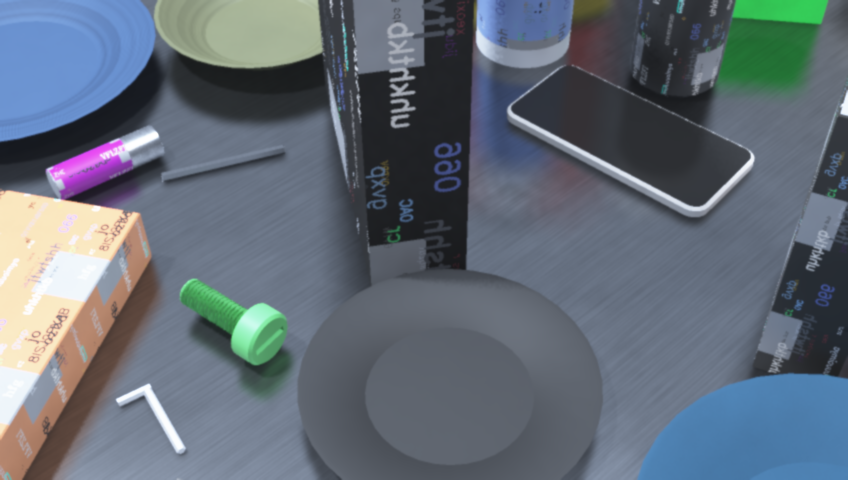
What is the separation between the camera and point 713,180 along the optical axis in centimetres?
65.8

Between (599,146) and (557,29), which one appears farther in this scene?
(557,29)

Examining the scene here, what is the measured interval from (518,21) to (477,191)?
138mm

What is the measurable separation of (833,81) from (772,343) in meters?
0.272

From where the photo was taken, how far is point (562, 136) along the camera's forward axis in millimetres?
688

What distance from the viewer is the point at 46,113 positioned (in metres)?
0.708

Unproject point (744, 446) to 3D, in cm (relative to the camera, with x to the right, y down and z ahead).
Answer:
(15.6, 10.1, 52.1)

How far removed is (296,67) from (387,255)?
0.226 meters

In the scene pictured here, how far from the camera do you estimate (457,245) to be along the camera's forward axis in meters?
0.592

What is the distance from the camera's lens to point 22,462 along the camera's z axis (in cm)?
51.9

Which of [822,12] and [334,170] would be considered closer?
[334,170]

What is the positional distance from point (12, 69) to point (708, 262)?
491mm

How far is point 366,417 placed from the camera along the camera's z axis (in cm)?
54.0

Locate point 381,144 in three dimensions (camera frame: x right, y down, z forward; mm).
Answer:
(-21, -47, 529)

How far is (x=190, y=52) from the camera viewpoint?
0.734 metres

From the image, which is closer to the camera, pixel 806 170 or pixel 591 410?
pixel 591 410

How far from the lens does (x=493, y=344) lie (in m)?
0.574
